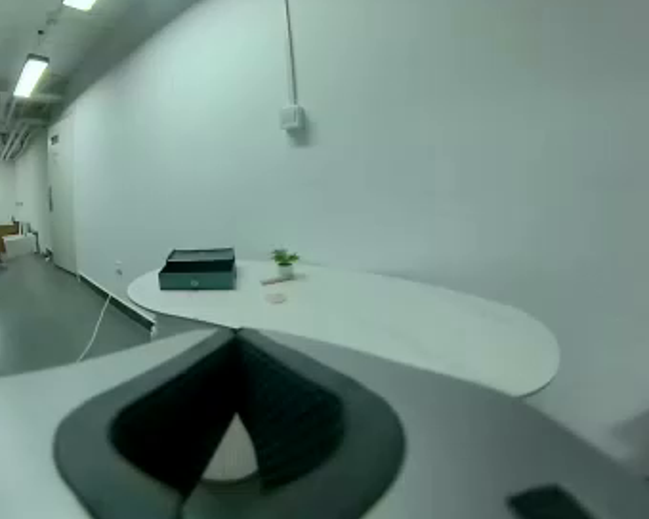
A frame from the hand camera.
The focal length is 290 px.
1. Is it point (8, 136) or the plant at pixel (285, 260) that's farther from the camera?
Point (8, 136).
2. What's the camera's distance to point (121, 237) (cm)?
186.3cm.
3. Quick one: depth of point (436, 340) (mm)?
609mm.
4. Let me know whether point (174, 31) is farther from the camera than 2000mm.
No.
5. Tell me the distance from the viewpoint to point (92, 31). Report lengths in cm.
145.9cm.
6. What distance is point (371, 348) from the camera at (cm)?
58.9cm.
